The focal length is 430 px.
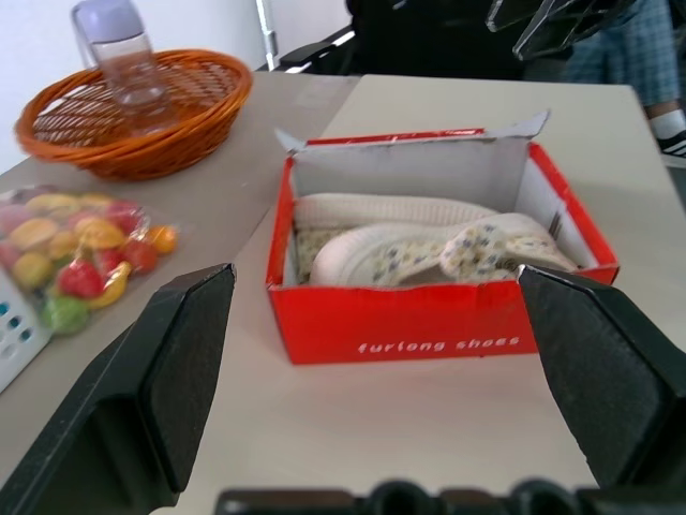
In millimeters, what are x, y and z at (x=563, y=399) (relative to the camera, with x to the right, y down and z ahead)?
(45, 28, 84)

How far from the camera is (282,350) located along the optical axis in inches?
10.77

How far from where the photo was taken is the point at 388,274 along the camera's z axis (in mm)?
236

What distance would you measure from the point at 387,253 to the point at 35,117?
446mm

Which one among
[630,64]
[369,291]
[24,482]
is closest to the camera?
[24,482]

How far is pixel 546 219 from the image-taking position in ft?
0.92

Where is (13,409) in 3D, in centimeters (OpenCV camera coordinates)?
(-20.9, 9.5, 26.4)

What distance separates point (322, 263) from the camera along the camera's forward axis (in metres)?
0.24

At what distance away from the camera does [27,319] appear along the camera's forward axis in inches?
10.89

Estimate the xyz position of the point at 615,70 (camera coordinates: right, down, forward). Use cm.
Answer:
(68.1, -47.4, 103.4)

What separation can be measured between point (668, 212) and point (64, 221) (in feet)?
1.56

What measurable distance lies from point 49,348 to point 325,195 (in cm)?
22.3

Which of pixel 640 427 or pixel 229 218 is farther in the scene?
pixel 229 218

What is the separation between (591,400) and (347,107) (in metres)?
0.51

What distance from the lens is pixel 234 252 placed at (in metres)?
0.35

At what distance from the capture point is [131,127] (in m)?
0.47

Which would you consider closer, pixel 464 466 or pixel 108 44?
pixel 464 466

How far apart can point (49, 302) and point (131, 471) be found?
0.28 metres

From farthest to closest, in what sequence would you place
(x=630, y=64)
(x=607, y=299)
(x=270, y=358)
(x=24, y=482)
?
1. (x=630, y=64)
2. (x=270, y=358)
3. (x=607, y=299)
4. (x=24, y=482)

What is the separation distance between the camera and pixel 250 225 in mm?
371

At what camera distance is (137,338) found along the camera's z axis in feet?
0.22

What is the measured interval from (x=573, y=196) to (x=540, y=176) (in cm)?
4.3

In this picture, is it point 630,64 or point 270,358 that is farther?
point 630,64
